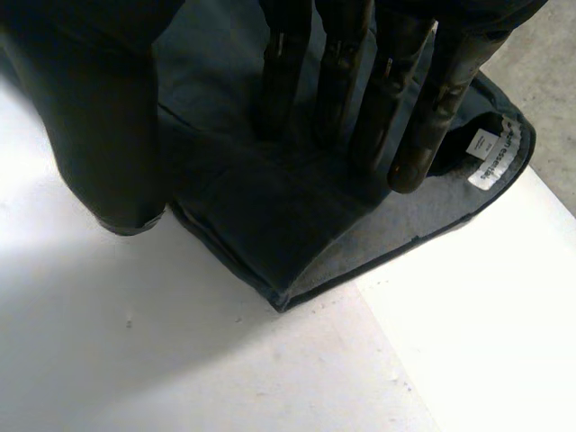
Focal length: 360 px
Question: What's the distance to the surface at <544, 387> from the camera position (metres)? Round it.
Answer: 0.21

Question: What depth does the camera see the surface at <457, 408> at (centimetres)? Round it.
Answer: 16

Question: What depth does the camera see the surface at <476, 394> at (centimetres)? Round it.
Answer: 17

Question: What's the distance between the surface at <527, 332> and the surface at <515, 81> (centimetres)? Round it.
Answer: 49

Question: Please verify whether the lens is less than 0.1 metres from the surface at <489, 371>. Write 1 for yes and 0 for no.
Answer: 0

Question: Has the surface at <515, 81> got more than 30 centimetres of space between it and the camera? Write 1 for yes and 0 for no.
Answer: 1

